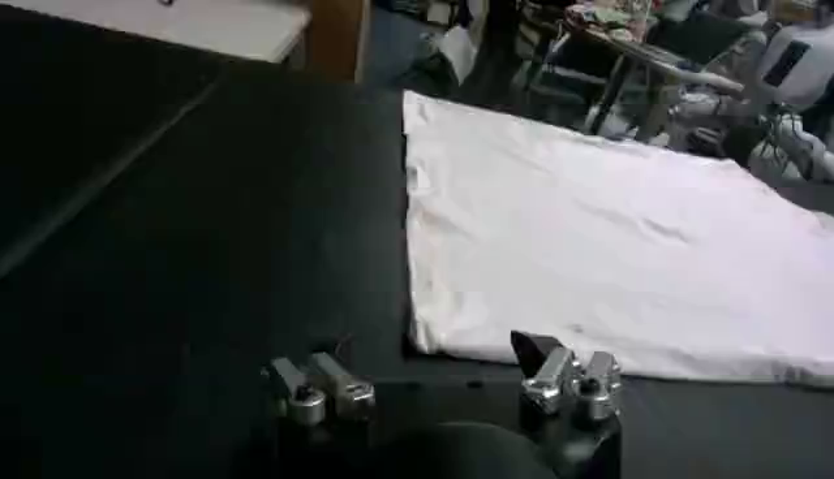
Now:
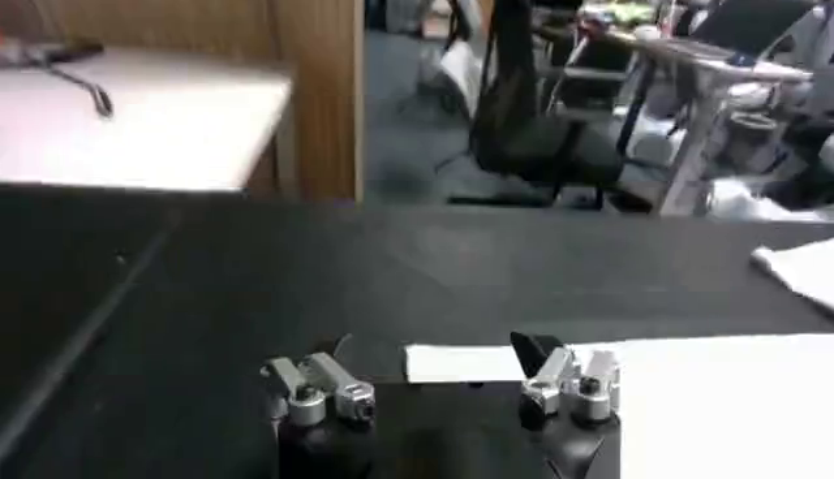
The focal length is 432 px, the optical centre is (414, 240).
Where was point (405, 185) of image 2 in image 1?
hidden
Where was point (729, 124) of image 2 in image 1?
[689, 136]
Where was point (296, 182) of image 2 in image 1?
hidden
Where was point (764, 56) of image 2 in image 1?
[708, 66]
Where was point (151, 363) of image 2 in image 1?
[228, 120]
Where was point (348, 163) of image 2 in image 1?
hidden
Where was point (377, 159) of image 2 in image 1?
hidden
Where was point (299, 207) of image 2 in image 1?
[315, 77]
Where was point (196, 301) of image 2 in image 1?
[250, 103]
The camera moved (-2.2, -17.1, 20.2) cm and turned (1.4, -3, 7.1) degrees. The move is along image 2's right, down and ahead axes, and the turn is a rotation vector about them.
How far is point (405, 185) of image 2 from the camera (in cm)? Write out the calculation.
Match in image 1: hidden, so can't triangulate
Depth by eye ≈ 234.1 cm
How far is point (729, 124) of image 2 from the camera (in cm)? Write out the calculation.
Match in image 1: (689, 136)
Lens distortion: small
Without the rotation = (689, 136) rotated by (-1.4, 3, -7.1) degrees = (705, 108)
Shift in x = 705 - 729 = -24 px
Pixels from centre = 705 - 414 = 291 px
Depth = (focal length · move right - pixels from centre · move ahead) / shift = (432 · (-2.2) - 291 · 20.2) / (-24) = (-950.4 - 5878.2) / (-24) = -6828.6 / (-24) = 284.5 cm
